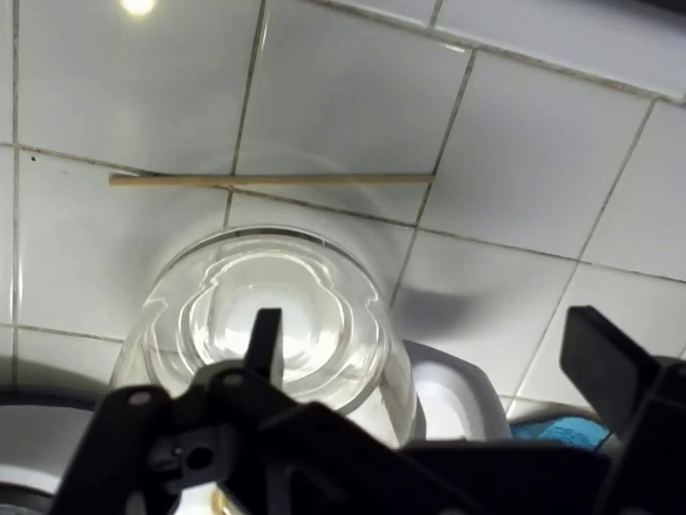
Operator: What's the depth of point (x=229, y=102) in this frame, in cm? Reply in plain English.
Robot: Its depth is about 27.4 centimetres.
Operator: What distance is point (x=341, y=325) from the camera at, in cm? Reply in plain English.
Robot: I'd say 30.0 centimetres.
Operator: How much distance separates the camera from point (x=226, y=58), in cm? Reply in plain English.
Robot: Estimated at 26.5 centimetres.
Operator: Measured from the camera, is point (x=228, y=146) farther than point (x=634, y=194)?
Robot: no
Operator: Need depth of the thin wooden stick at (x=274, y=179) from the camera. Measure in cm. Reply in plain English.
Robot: 29.2 centimetres from the camera.
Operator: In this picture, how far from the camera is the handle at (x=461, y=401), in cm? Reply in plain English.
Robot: I'd say 30.0 centimetres.
